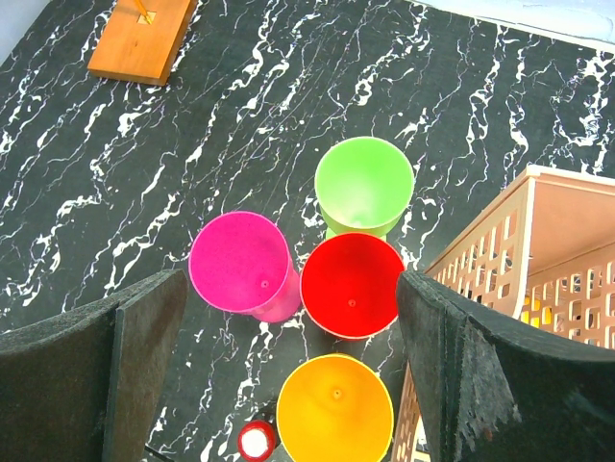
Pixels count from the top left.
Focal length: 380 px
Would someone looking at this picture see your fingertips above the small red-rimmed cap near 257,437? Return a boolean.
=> True.
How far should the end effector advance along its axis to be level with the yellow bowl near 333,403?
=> The forward distance from the fingertips along the gripper's pointing direction to the yellow bowl near 333,403 is 2.4 centimeters.
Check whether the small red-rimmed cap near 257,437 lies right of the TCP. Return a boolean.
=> false
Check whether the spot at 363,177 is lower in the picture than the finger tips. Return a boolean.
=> False.
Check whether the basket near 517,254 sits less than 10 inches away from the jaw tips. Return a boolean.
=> true
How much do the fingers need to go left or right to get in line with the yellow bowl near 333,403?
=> The off-center distance of the yellow bowl near 333,403 from the gripper centerline is 3.4 centimeters right.
